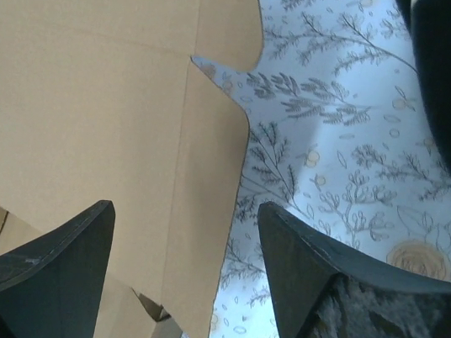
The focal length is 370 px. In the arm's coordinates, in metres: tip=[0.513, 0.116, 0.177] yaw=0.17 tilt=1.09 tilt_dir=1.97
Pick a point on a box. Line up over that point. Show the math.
Box: at (66, 113)
Going straight down, the gripper lands at: (225, 211)
Gap right in the picture ≈ -0.115 m
Gap up in the picture ≈ 0.070 m
Picture right, in the arm's axes = (cos(yaw), sin(yaw)) = (cos(0.17), sin(0.17)) = (0.986, 0.169)
Picture up, in the arm's axes = (-sin(yaw), cos(yaw)) = (-0.169, 0.986)
Move = gap right * picture right + gap up * picture up = -0.115 * (0.986, 0.169) + 0.070 * (-0.169, 0.986) = (-0.125, 0.050) m
Target = tip + move = (0.513, 0.116) + (-0.125, 0.050) = (0.388, 0.166) m
Length of the move = sqrt((-0.125)^2 + 0.050^2) = 0.135 m
Lined up to begin with (within 0.02 m)? 0.135 >= 0.02, so no
